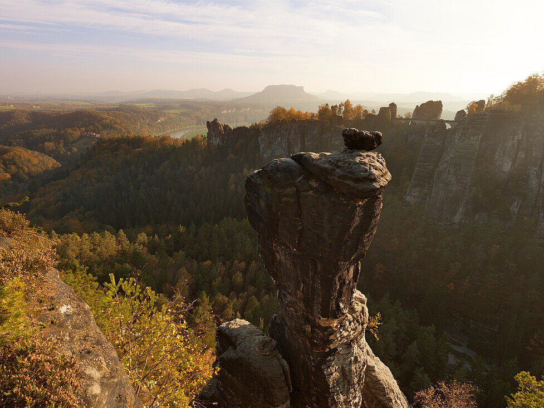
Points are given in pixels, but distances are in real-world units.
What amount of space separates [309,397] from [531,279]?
146 ft

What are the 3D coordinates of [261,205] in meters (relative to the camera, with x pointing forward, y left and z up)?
(12.70, 0.51, -0.05)

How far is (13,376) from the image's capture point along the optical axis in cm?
546

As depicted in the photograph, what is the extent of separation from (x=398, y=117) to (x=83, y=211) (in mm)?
82798

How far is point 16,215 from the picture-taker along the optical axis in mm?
12846

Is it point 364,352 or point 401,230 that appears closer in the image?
point 364,352

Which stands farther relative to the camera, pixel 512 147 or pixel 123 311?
pixel 512 147

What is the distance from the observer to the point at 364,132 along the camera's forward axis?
11311 millimetres

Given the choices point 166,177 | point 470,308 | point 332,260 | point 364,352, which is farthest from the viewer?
point 166,177

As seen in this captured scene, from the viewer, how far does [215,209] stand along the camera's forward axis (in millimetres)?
63528

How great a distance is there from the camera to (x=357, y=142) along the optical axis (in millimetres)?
11369

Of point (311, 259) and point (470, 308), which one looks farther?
point (470, 308)

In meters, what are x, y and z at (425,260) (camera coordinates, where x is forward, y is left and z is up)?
(45.56, -28.07, -10.37)

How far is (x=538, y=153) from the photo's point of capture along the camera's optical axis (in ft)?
134

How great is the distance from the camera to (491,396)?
24443 millimetres

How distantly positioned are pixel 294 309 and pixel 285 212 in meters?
5.45

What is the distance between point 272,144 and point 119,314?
64823mm

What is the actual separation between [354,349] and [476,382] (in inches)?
1029

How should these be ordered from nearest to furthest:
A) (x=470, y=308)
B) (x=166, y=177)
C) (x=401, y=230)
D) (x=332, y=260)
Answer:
(x=332, y=260) < (x=470, y=308) < (x=401, y=230) < (x=166, y=177)

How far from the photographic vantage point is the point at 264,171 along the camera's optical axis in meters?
12.2

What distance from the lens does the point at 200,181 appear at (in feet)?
245

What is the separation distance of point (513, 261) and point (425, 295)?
15.6 metres

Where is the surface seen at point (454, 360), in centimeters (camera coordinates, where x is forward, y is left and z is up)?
(3718, -2741, -2343)
